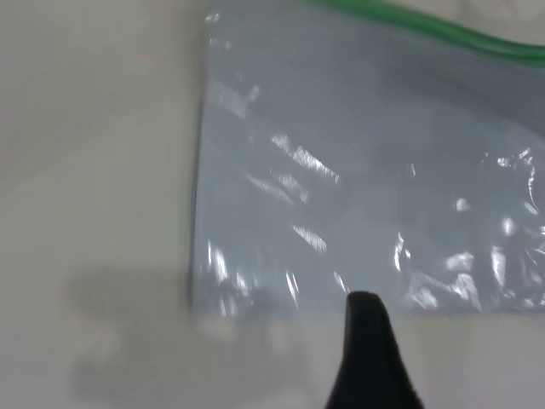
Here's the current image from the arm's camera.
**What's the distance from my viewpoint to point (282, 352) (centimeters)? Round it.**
About 38 cm from the camera.

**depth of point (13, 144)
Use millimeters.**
Roughly 361 mm from the viewpoint.

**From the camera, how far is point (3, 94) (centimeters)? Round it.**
It's about 36 cm away.

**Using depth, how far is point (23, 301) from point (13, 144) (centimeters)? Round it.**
Estimated: 11 cm.

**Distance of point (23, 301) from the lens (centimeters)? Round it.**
It's roughly 35 cm from the lens.

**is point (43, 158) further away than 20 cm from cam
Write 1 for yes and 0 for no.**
1

